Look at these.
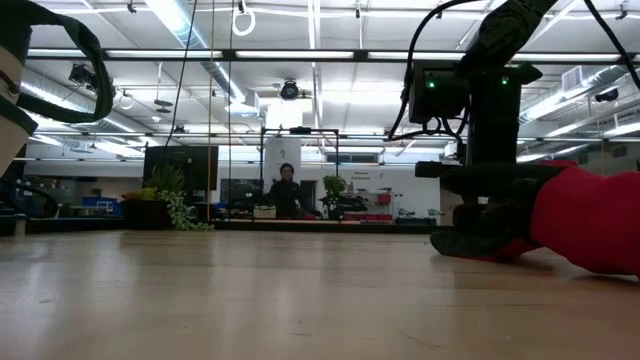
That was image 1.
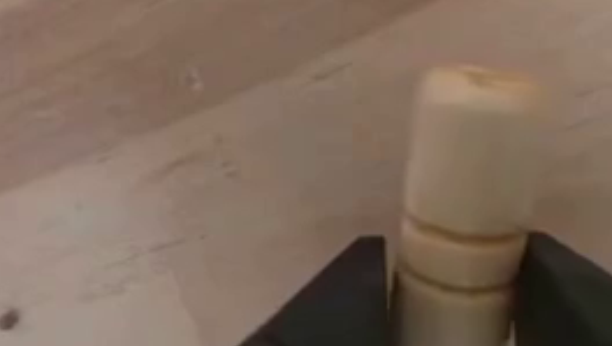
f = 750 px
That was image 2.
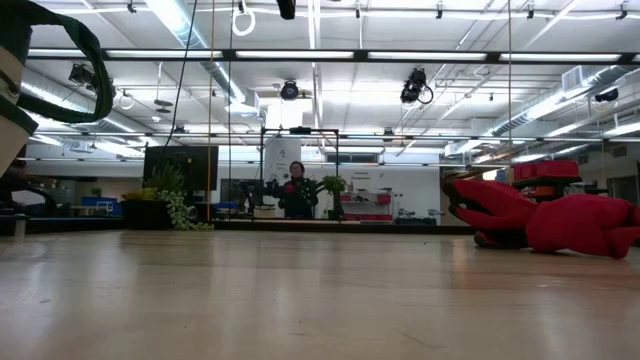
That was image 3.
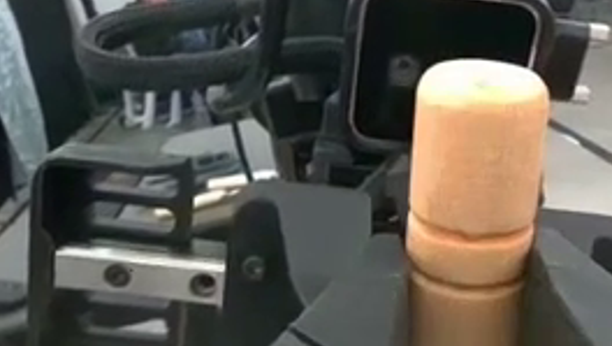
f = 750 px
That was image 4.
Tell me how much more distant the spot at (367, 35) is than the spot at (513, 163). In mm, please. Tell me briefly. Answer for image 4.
Around 93 mm, I think.

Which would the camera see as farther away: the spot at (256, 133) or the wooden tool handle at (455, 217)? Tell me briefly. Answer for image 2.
The spot at (256, 133), I'd say.

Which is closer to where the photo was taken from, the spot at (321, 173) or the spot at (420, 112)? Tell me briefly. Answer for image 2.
Looks like the spot at (420, 112).

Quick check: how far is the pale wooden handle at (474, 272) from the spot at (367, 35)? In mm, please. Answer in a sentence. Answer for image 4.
It comes to 101 mm.

